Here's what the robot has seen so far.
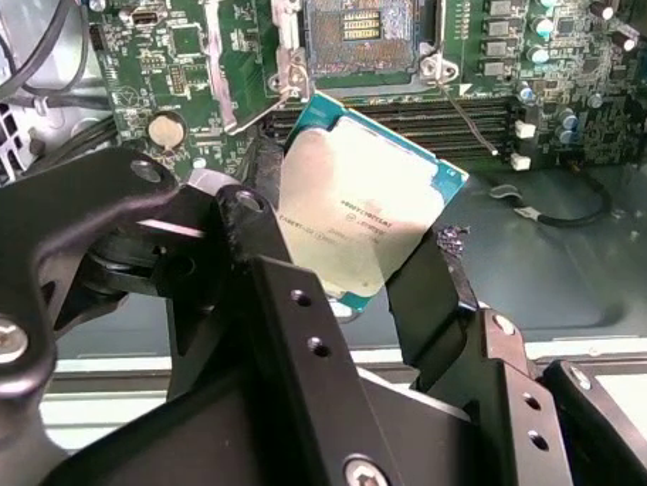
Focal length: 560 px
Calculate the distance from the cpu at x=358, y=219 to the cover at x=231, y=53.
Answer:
approximately 188 mm
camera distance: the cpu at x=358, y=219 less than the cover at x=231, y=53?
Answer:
yes
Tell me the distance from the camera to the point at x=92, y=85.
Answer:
approximately 324 mm
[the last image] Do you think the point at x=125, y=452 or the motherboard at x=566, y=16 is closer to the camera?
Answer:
the point at x=125, y=452
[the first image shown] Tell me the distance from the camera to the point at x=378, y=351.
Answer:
approximately 236 mm
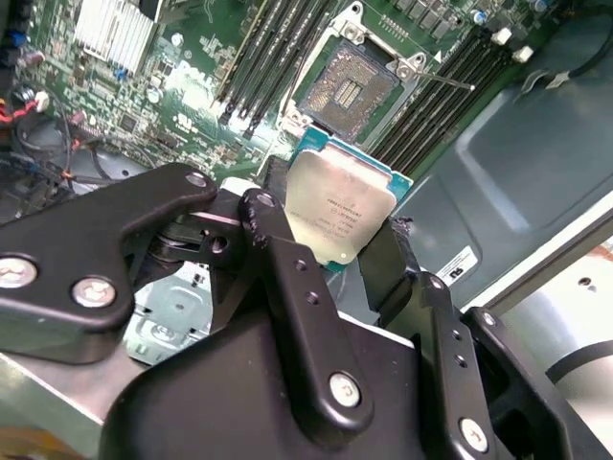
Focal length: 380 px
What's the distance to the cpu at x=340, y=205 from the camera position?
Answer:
approximately 149 mm
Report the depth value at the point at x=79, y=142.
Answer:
approximately 302 mm
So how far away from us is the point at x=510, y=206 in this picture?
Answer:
approximately 215 mm
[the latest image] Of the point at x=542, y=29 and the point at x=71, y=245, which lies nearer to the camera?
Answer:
the point at x=71, y=245
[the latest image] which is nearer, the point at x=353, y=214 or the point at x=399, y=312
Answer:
the point at x=399, y=312
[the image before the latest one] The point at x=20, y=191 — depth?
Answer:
approximately 82 mm
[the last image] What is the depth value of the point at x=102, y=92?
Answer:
approximately 284 mm
